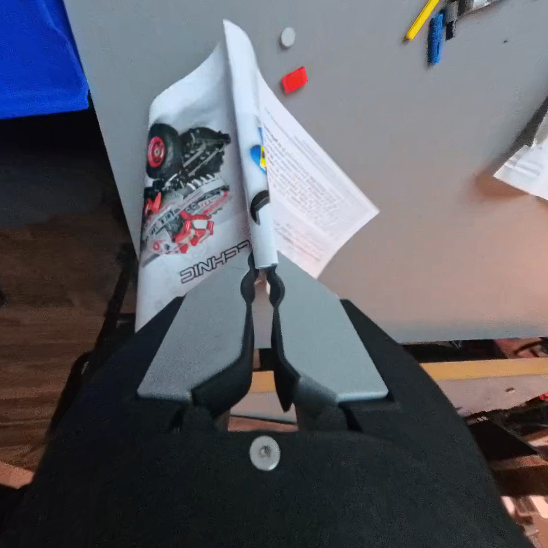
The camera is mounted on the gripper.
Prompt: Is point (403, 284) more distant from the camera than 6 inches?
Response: yes

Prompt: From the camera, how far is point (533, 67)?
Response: The depth is 0.185 meters.

